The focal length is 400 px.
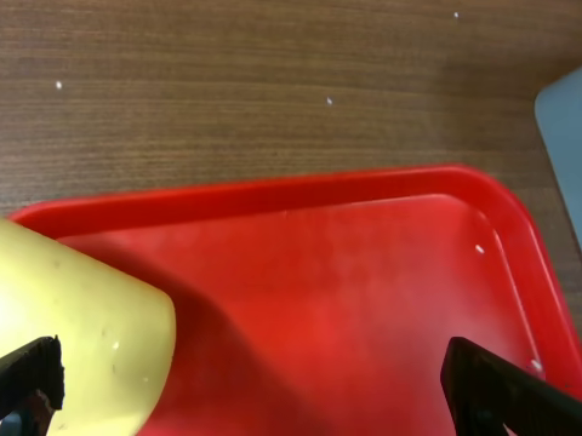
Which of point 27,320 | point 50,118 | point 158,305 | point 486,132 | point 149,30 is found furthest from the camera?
point 486,132

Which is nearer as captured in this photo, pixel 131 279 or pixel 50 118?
pixel 131 279

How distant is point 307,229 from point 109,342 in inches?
5.08

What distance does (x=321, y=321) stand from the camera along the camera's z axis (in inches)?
8.04

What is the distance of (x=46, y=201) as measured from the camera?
0.18 meters

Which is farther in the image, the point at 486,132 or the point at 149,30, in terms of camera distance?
the point at 486,132

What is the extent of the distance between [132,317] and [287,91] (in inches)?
6.89

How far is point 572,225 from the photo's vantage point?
265 mm

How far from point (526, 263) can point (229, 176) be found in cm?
17.7

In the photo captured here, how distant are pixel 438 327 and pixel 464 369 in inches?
5.45

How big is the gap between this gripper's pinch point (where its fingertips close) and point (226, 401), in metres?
0.10

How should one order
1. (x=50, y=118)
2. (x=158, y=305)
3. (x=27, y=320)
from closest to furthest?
(x=27, y=320), (x=158, y=305), (x=50, y=118)

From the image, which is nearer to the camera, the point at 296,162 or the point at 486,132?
the point at 296,162

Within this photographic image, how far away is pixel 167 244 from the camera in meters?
0.20

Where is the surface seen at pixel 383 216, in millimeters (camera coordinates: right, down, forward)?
(52, -1, 231)

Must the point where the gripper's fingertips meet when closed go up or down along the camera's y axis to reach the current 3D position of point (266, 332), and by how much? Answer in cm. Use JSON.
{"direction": "down", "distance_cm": 2.3}

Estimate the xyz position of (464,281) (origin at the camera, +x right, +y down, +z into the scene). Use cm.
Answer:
(9.8, 3.6, 23.2)

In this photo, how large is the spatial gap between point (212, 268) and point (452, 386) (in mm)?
131

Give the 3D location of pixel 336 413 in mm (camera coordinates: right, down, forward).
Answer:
(22, 95, 192)

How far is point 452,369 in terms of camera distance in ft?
0.31

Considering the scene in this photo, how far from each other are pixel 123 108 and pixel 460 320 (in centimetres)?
22.2

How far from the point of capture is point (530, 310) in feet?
0.77

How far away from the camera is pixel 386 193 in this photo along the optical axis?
23.3cm

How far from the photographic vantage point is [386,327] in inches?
8.34

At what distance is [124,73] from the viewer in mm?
221

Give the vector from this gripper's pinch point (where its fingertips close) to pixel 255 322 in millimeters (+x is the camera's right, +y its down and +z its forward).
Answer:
(-8, 18, 101)

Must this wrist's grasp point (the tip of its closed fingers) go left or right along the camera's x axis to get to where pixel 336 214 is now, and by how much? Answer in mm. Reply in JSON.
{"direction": "right", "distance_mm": 35}
